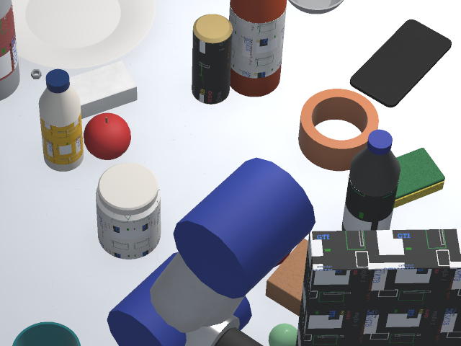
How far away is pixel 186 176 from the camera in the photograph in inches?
85.30

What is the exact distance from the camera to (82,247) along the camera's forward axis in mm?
2090

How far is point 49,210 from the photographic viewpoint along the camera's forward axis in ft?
6.97

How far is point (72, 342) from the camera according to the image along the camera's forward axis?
190.4cm

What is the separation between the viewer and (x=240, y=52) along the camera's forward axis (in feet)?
7.20

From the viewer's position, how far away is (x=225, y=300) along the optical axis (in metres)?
1.75

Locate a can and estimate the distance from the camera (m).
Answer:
(211, 58), 2.166 m

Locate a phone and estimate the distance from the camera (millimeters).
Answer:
[400,63], 2294 millimeters

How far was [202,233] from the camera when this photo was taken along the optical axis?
64.01 inches

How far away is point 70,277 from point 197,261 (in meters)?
0.43

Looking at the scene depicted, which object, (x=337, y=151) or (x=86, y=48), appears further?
(x=86, y=48)

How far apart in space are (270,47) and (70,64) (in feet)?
0.95

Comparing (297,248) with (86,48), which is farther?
(86,48)

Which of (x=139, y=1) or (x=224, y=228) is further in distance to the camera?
(x=139, y=1)

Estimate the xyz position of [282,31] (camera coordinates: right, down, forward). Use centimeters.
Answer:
(7.0, -19.1, 218.1)

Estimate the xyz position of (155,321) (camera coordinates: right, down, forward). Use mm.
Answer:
(-83, 167, 1805)

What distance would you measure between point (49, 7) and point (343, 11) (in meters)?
0.43

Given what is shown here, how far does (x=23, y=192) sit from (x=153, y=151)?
187 mm

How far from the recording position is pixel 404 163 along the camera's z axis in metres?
2.16
